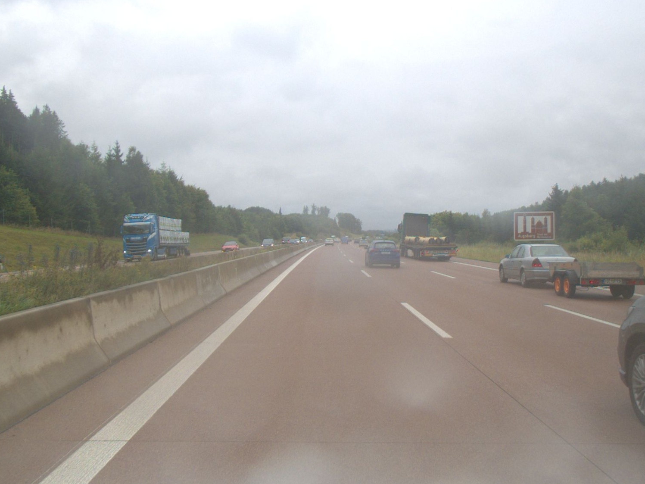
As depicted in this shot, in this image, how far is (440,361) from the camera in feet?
29.1

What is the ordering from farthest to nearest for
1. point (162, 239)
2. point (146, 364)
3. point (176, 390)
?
1. point (162, 239)
2. point (146, 364)
3. point (176, 390)

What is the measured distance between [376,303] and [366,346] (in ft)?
22.3

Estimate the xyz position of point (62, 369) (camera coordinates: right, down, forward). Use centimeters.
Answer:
(-263, 123, 709)

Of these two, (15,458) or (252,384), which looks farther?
(252,384)

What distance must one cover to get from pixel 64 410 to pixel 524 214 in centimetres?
4798

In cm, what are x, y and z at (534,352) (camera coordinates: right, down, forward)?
(295, 147, 967)

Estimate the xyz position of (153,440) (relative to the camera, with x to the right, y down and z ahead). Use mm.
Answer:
(-1296, 1448, 5356)

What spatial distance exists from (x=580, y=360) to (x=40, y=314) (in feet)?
21.5

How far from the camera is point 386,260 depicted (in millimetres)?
36205

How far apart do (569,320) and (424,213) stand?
50.9 meters

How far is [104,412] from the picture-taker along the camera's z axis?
20.3 ft

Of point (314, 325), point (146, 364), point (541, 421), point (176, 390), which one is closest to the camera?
point (541, 421)

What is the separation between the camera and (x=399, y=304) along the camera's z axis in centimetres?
1665

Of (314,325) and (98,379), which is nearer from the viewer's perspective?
(98,379)

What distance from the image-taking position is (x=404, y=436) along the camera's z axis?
215 inches

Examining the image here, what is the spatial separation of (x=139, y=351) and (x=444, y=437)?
5282 mm

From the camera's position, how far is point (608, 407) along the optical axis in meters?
6.46

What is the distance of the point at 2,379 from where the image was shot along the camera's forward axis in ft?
19.3

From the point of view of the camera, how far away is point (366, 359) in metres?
8.95

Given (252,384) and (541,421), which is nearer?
(541,421)

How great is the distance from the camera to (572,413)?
6.27m

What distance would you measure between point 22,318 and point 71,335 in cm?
121
